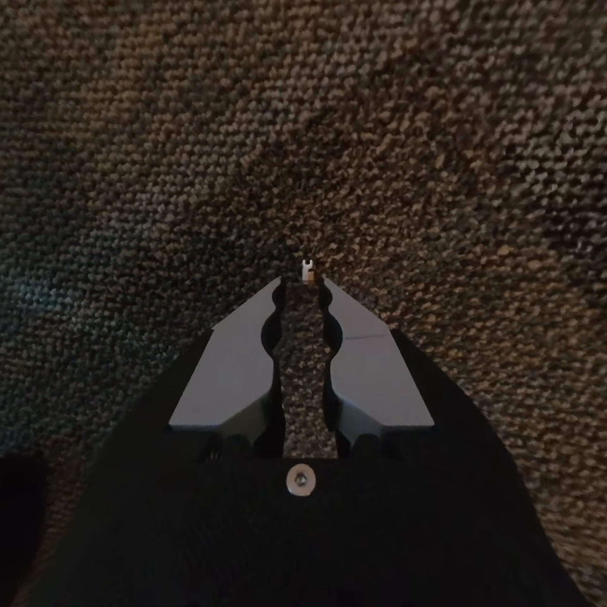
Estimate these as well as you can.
which farther the surface at column 174, row 211 or the surface at column 500, row 237 ... the surface at column 174, row 211
which farther the surface at column 95, row 220 or the surface at column 560, row 67 ... the surface at column 95, row 220
estimated depth of the surface at column 240, row 120 ... 15.8cm
